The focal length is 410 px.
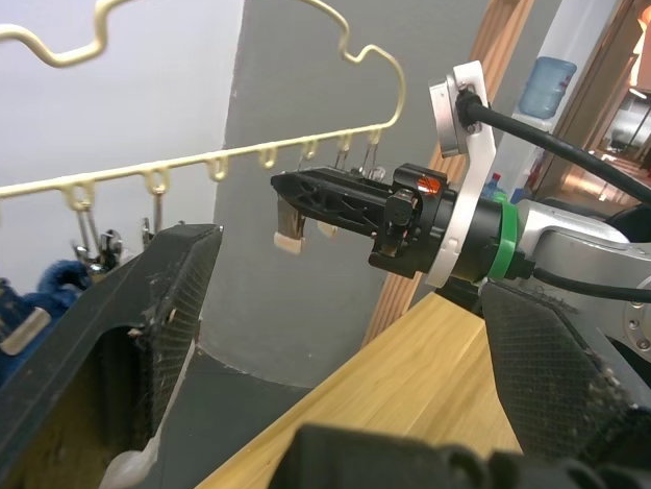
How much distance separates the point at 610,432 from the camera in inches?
2.46

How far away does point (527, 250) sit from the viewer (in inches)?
8.86

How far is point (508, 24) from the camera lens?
1.634 feet

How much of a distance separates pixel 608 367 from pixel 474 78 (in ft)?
0.521

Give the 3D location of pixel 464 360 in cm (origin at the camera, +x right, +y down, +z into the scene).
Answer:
(18.0, 15.1, 53.6)

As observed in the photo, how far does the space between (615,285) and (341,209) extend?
151 mm

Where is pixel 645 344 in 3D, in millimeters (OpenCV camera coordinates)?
(171, 53, 216)

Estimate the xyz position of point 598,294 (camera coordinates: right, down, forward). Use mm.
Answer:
(138, 25, 205)

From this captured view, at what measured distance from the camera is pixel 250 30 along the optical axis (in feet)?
2.861

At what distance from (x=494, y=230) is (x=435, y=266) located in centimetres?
3.6

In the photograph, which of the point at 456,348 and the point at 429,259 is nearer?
the point at 429,259

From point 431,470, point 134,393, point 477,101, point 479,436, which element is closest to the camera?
point 431,470

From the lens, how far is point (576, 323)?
76 millimetres

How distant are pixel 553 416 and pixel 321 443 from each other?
50mm

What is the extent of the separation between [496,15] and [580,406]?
1.828ft

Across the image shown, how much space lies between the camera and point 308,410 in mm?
446

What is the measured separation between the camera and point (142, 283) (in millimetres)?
69

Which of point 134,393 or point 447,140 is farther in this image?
point 447,140

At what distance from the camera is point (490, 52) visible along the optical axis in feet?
1.674

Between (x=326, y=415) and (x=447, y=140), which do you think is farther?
(x=326, y=415)

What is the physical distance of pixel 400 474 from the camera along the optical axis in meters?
0.044

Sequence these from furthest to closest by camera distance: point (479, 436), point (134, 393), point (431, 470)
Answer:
point (479, 436), point (134, 393), point (431, 470)
